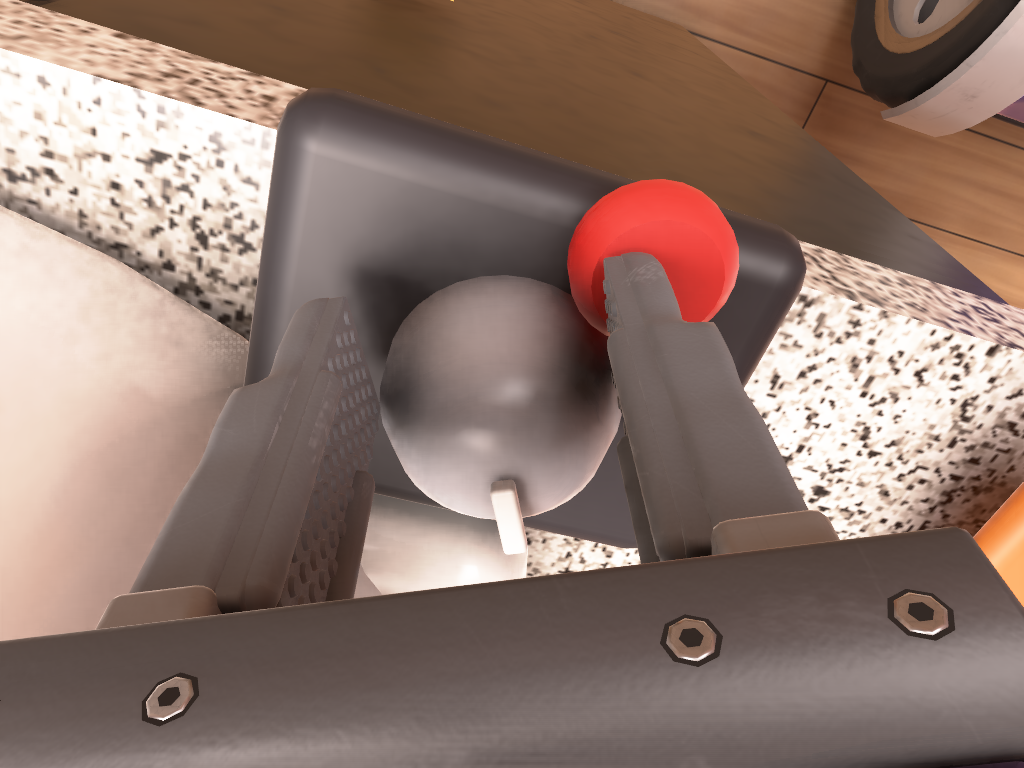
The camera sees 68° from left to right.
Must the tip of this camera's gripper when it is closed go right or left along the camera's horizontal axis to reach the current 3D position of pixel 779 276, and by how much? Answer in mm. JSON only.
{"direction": "right", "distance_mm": 64}

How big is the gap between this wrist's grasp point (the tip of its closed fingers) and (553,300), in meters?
0.017

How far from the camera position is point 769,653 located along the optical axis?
58 millimetres

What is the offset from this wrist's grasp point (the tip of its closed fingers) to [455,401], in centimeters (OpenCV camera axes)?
(-0.5, 1.3, -0.8)

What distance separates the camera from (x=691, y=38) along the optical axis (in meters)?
0.784

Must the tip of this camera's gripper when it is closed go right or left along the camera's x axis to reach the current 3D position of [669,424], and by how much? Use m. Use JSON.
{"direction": "right", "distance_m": 0.026}

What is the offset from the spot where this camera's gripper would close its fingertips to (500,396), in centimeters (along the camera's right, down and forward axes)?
(0.3, 1.2, -1.0)

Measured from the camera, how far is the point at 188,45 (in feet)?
0.830

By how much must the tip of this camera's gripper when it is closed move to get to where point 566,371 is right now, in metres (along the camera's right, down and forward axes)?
(0.016, 0.007, -0.005)

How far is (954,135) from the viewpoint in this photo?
3.254 ft

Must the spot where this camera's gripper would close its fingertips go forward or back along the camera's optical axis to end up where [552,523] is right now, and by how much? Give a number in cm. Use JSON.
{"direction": "forward", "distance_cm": 5.1}

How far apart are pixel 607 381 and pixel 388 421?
47mm

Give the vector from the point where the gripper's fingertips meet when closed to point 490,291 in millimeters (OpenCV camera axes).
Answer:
(1, -10, 3)

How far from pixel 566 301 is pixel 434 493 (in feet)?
0.162

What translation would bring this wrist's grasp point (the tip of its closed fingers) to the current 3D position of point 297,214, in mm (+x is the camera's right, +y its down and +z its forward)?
(-39, -25, 2)

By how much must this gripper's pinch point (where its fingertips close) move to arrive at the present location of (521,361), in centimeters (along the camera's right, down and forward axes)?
(0.7, 0.5, -0.8)

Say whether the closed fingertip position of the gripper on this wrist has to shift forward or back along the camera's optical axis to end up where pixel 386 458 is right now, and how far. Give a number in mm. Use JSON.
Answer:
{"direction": "forward", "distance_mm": 37}

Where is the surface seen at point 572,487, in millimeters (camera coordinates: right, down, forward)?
(13, 22, 158)

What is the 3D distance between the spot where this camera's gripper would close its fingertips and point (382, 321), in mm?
29

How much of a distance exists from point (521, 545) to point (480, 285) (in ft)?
0.180
